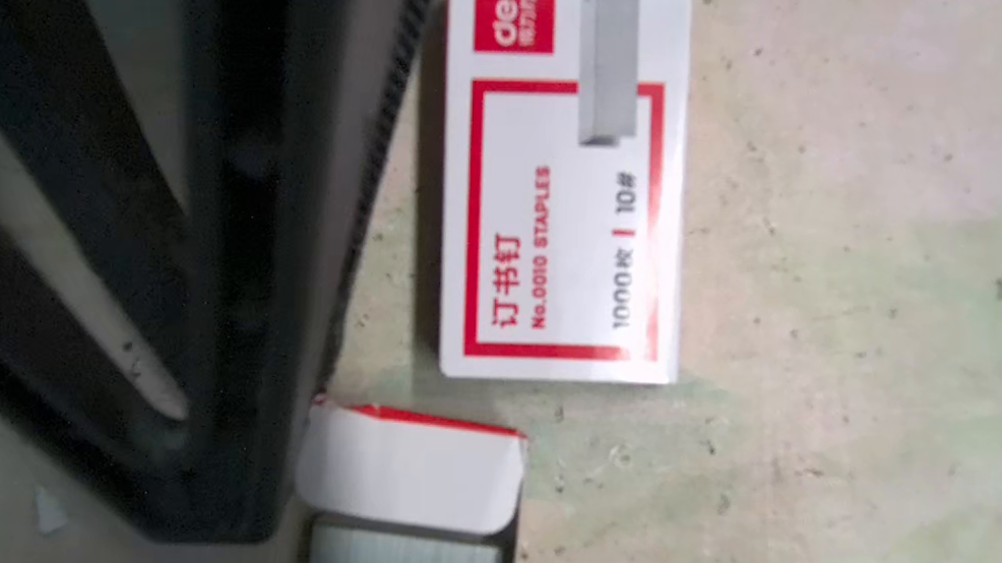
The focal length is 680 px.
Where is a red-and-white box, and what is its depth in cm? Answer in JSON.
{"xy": [565, 9], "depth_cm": 8.3}
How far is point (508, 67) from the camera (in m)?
0.084
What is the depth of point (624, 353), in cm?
8.4
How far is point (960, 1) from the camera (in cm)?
9.7
